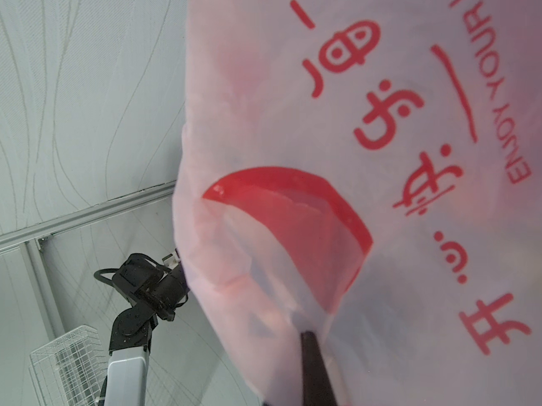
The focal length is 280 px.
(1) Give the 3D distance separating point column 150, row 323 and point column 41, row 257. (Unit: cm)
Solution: 43.4
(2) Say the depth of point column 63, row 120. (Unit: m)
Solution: 0.528
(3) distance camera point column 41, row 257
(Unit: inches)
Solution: 29.7
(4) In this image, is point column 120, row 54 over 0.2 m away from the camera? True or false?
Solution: True
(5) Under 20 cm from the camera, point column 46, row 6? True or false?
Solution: False
